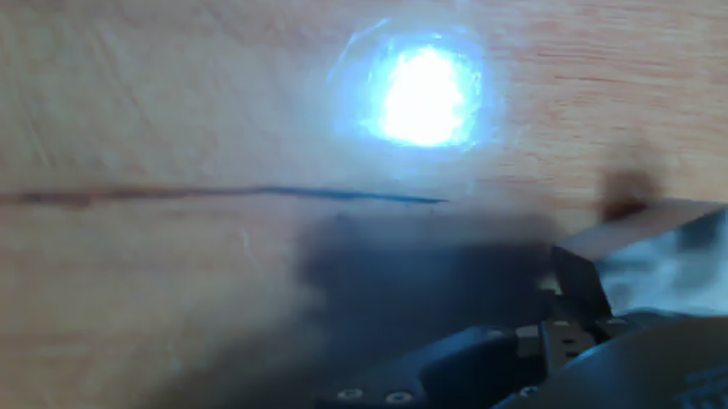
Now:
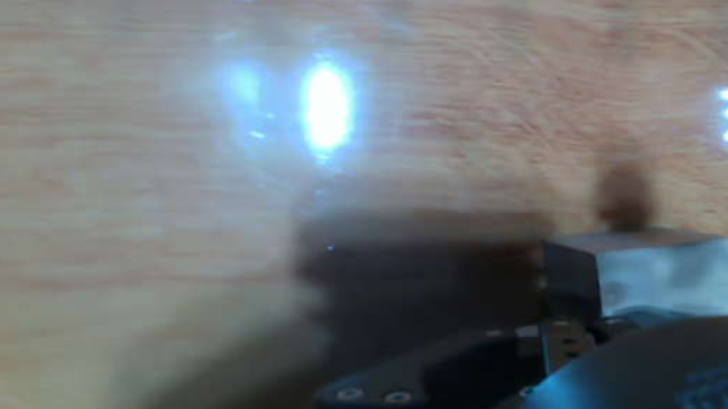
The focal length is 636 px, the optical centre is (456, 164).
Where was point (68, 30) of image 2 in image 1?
out of view
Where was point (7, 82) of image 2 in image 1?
[526, 24]
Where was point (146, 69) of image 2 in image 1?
[634, 22]
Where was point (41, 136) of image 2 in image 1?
[549, 73]
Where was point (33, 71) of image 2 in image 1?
[546, 16]
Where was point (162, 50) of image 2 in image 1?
[649, 5]
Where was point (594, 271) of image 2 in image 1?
moved
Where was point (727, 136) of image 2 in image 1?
out of view
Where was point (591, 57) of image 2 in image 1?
out of view
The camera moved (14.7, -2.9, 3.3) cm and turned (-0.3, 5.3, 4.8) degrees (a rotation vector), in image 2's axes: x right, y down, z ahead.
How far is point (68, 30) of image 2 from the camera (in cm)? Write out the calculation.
Match in image 1: out of view, so can't triangulate
Depth by eye ≈ 21.4 cm
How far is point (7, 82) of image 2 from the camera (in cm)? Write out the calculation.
Match in image 1: (526, 24)
Lens distortion: small
Corrected for the turn = (526, 24) rotated by (0.3, -5.3, -4.8) degrees = (455, 18)
Parallax in x = 455 − 7 = 448 px
Pixels from centre = 455 − 456 = -1 px
Depth = (focal length × move right − pixels from centre × move ahead) / parallax = (636 × 14.7 − (-1) × 3.3) / 448 = (9349.2 − (-3.3)) / 448 = 9352.5 / 448 = 20.9 cm
